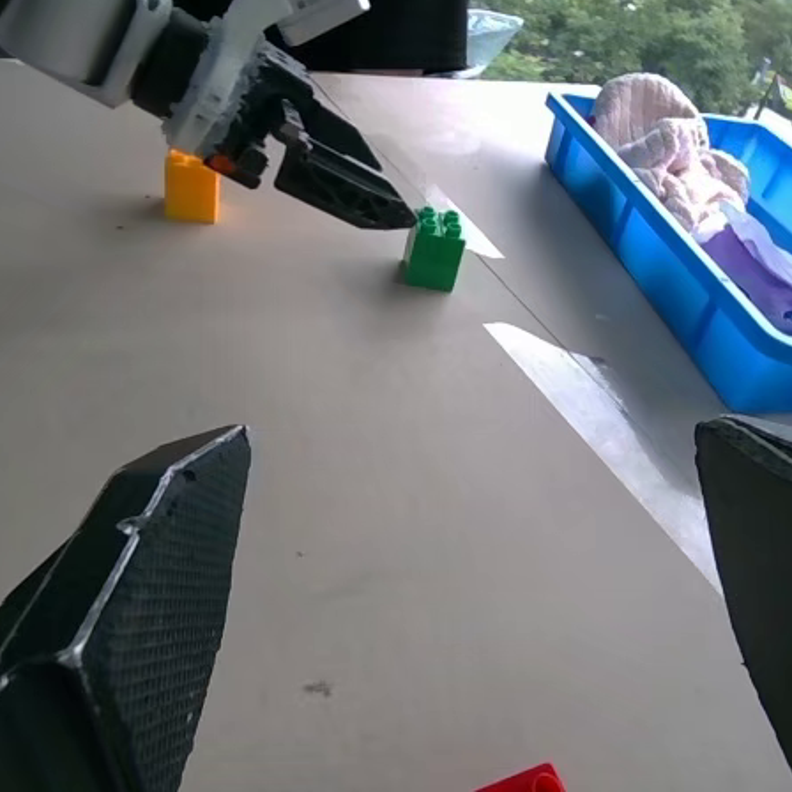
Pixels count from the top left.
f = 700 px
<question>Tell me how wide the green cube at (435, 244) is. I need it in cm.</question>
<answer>3.3 cm</answer>
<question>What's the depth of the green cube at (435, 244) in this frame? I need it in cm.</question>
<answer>40.3 cm</answer>
